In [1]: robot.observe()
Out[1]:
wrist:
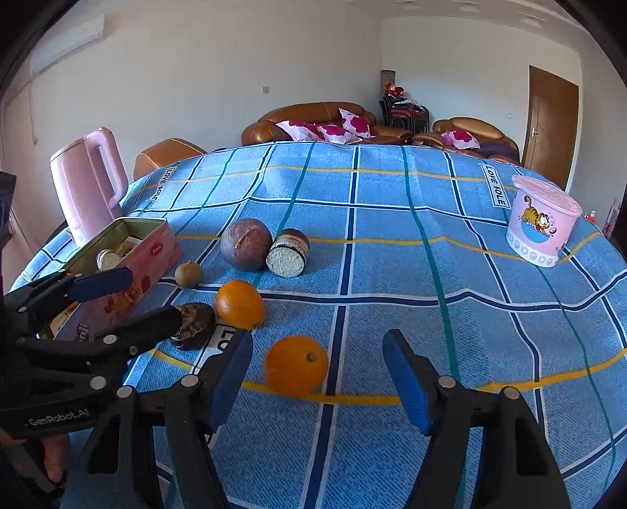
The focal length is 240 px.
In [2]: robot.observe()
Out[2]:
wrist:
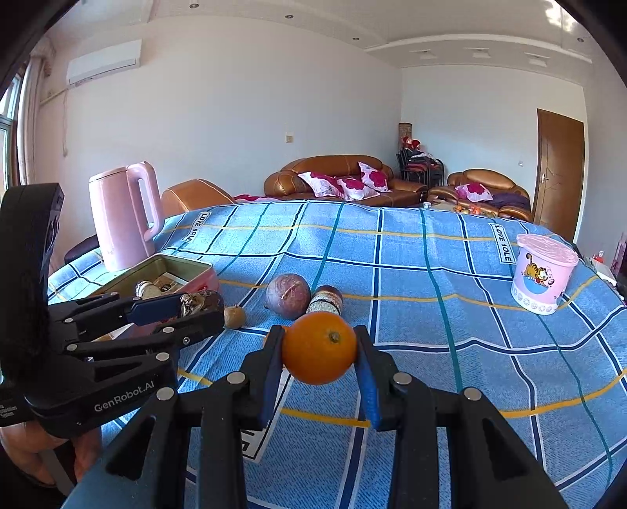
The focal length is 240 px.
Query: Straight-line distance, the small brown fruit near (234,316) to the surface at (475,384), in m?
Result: about 0.23 meters
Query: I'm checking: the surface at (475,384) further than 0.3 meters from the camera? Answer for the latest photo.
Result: no
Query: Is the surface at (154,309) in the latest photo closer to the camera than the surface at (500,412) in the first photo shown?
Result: no
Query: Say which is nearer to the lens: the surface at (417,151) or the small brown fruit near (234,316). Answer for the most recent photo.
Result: the small brown fruit near (234,316)
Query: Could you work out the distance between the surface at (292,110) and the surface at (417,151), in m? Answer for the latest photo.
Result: about 2.16 meters
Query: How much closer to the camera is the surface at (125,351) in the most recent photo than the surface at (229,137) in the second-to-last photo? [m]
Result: 2.07 meters
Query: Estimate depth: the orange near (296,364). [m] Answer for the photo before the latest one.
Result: about 0.11 meters
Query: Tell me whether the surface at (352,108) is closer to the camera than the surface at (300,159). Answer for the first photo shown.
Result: no
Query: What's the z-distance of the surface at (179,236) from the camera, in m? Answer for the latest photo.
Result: about 0.48 meters
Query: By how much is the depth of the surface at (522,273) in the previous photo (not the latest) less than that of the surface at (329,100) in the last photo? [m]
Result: 2.50 meters
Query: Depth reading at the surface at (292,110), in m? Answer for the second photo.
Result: about 2.44 meters
